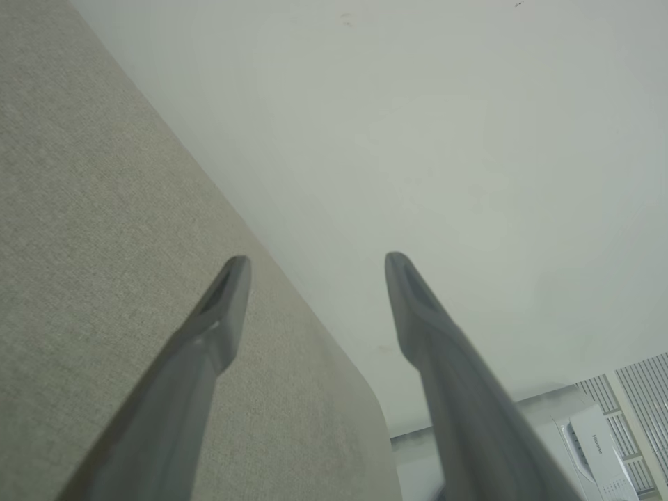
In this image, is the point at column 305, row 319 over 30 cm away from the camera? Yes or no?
yes

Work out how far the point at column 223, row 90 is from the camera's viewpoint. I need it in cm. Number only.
52.0

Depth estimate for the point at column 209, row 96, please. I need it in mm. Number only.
523

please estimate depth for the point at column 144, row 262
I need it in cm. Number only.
24.7

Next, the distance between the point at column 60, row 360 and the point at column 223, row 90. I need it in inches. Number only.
18.4

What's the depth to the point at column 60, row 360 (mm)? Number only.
169

